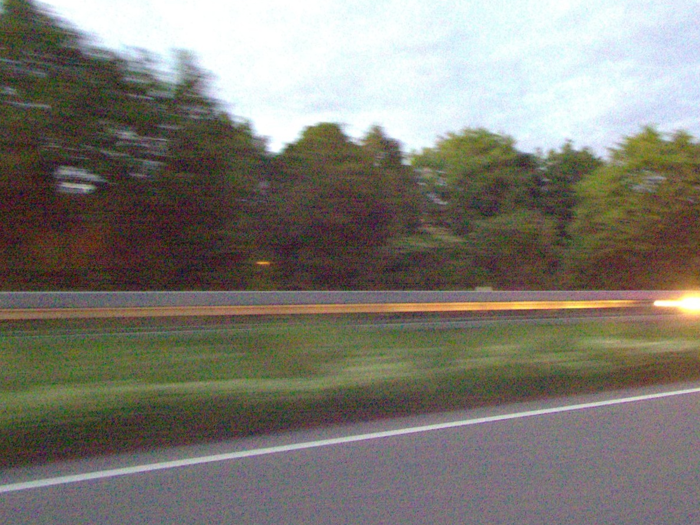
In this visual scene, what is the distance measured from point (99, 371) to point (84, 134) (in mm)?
12557

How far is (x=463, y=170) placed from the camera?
41062mm

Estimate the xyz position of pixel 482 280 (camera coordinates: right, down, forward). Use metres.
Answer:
(6.23, 0.80, 26.68)

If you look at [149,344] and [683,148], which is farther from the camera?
[683,148]

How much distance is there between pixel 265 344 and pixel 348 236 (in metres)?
15.5

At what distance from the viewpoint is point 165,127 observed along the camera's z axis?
63.3 feet

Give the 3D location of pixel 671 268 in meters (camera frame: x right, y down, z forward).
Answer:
(18.51, 0.32, 31.60)

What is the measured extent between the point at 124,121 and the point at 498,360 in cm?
1546

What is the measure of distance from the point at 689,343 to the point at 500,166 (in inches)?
1312

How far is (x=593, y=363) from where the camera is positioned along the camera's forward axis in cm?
717

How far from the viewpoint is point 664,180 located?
93.2 ft

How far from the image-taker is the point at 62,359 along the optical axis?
638 centimetres

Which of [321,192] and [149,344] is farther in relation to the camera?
[321,192]

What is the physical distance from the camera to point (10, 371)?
6.09 meters

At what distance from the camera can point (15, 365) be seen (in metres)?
5.73

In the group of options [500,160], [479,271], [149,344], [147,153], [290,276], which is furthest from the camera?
[500,160]

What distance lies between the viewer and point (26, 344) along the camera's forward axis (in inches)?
250

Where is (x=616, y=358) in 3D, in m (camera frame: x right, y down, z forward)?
(3.55, 1.23, 7.36)

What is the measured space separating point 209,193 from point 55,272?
5.29 metres

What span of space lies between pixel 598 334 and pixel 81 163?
50.2 ft

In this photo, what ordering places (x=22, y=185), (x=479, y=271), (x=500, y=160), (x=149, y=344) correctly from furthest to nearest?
(x=500, y=160), (x=479, y=271), (x=22, y=185), (x=149, y=344)

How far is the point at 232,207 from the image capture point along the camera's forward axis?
20845 mm

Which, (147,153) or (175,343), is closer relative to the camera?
(175,343)
